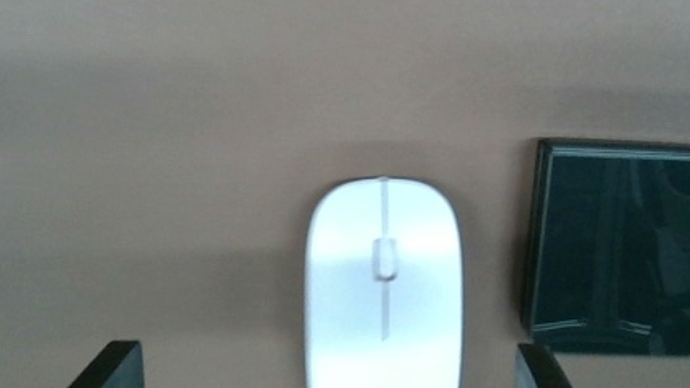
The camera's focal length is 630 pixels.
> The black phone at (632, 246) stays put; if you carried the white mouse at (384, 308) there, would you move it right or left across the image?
right
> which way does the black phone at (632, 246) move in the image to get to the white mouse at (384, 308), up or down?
down
